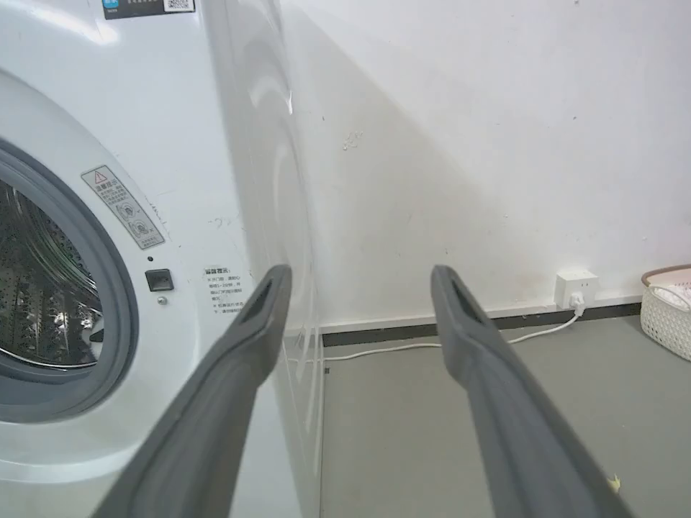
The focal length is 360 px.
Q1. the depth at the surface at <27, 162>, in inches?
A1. 12 in

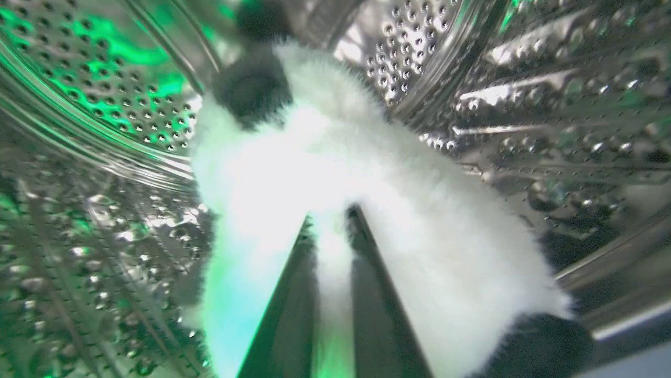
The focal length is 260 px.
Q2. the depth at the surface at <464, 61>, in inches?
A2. 12 in

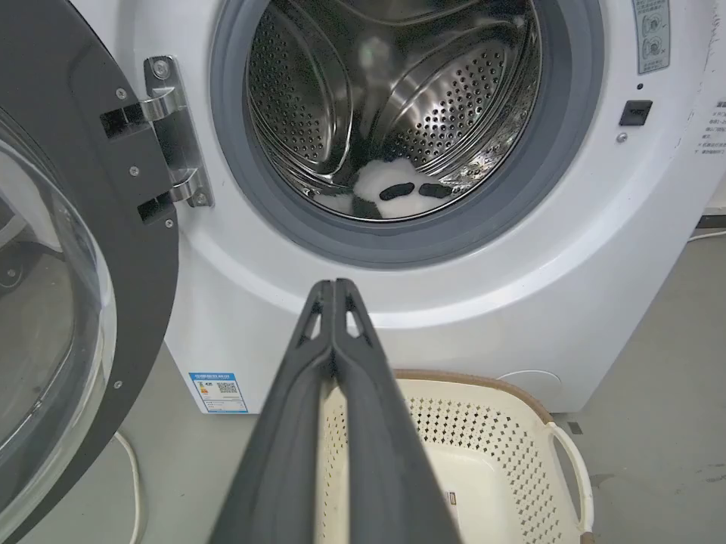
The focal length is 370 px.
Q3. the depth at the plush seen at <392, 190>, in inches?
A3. 21 in

